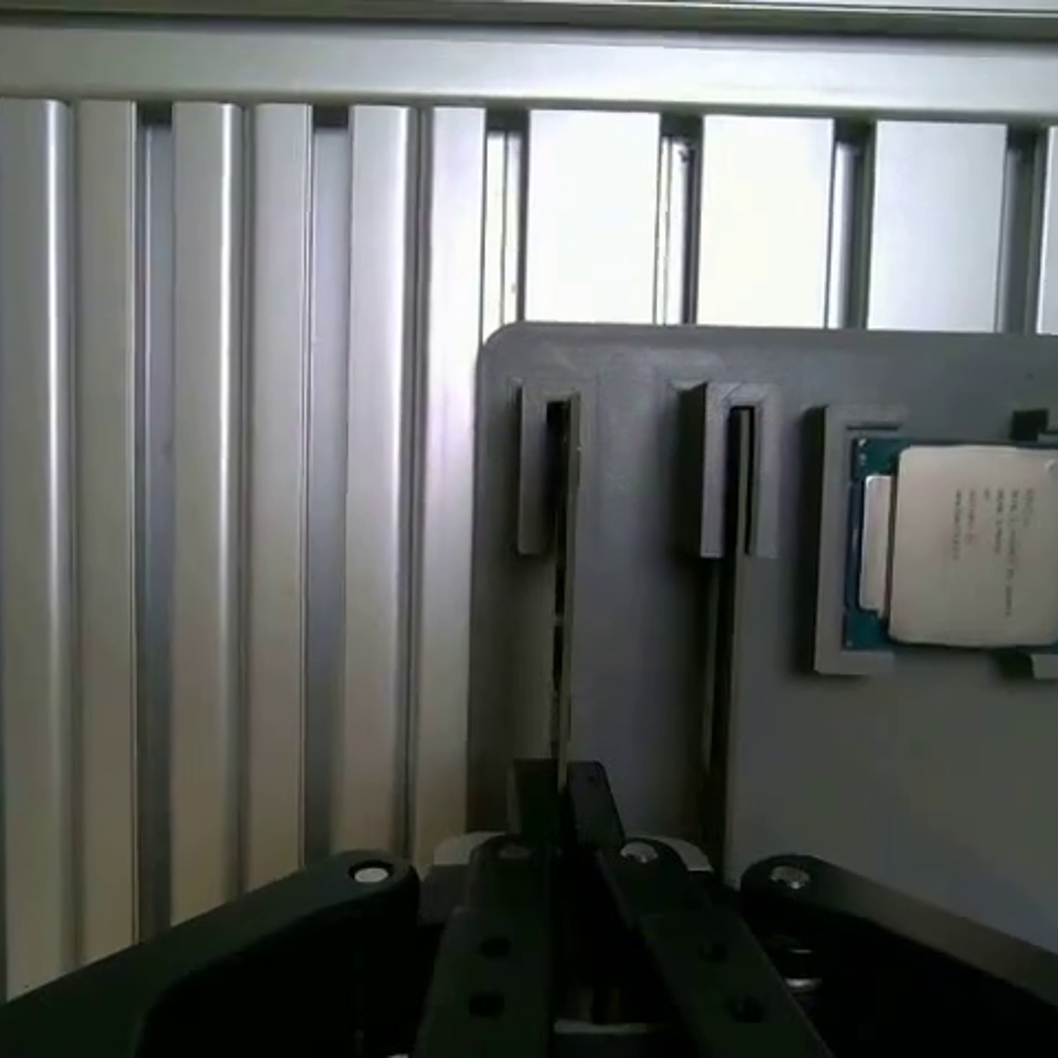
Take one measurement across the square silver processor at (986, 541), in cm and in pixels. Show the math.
True span ≈ 4.3 cm
Opposite edges: (979, 647), (993, 445)
Apparent span = √((993 − 979)² + (647 − 445)²) = 202 px
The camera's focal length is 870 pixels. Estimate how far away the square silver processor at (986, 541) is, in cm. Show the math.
Distance = focal length × true span / apparent span = 870 × 4.3 / 202 = 18.5 cm
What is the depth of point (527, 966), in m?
0.082
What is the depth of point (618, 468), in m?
0.194
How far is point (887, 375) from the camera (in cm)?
19.2
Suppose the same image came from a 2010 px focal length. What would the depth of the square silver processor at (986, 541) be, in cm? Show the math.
Distance = focal length × true span / apparent span = 2010 × 4.3 / 202 = 42.8 cm
